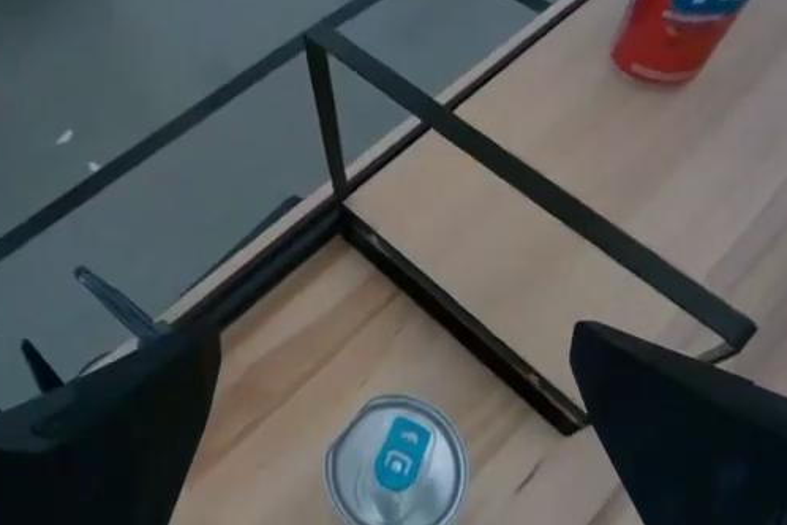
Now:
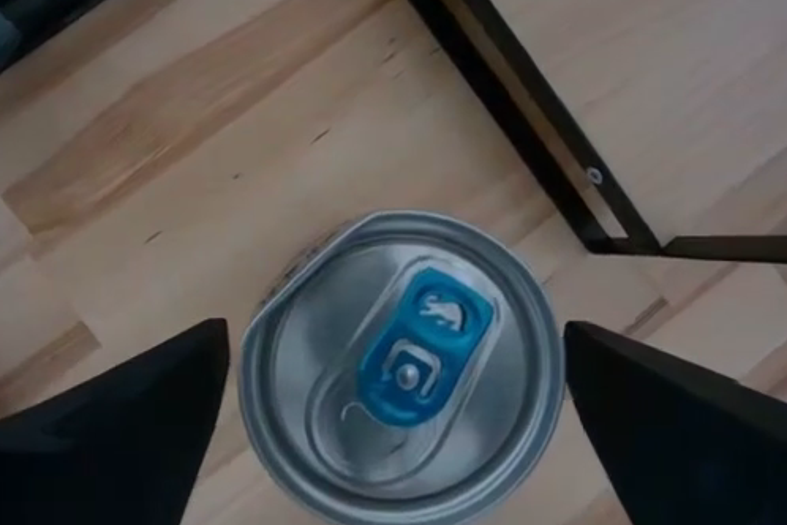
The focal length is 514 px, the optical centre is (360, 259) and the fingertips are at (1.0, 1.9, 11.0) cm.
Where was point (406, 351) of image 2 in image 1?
[394, 455]
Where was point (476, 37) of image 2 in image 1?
[448, 311]
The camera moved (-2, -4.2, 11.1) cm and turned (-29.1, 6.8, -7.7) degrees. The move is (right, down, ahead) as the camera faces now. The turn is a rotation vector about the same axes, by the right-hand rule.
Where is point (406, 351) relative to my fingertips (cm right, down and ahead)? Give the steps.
In image 1: (394, 455)
Lens distortion: small
Without the rotation = (394, 455) rotated by (29.1, -6.8, 7.7) degrees = (324, 184)
Disparity in y = 184 - 351 = -167 px
Pixels from centre = 184 - 259 = -75 px
Depth = (focal length × move down - pixels from centre × move ahead) / disparity = (514 × (-4.2) - (-75) × 11.1) / (-167) = (-2158.8 - (-832.5)) / (-167) = -1326.3 / (-167) = 7.9 cm
Right of the camera = (x - centre x) × depth / focal length = (406 - 360) × 7.9 / 514 = 0.7 cm
Down from the camera = (y - centre y) × depth / focal length = (351 - 259) × 7.9 / 514 = 1.4 cm
From the fingertips = (right, down, depth) - fingertips = (0.7, 1.4, 7.9) - (1.0, 1.9, 11.0) = (-0.3, -0.5, -3.1) cm
Would closing now pinch that exact spot? maybe
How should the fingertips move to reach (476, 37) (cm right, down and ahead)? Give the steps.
In image 1: (448, 311)
Lens distortion: small
Without the rotation = (448, 311) rotated by (29.1, -6.8, 7.7) degrees = (400, 47)
Disparity in x = 400 - 476 = -76 px
Pixels from centre = 400 - 360 = 40 px
Depth = (focal length × move right - pixels from centre × move ahead) / disparity = (514 × (-2) - 40 × 11.1) / (-76) = (-1028 - 444) / (-76) = -1472 / (-76) = 19.4 cm
Right of the camera = (x - centre x) × depth / focal length = (476 - 360) × 19.4 / 514 = 4.4 cm
Down from the camera = (y - centre y) × depth / focal length = (37 - 259) × 19.4 / 514 = -8.4 cm
From the fingertips = (right, down, depth) - fingertips = (4.4, -8.4, 19.4) - (1.0, 1.9, 11.0) = (3.4, -10.3, 8.4) cm
Would closing now pinch that exact spot? no
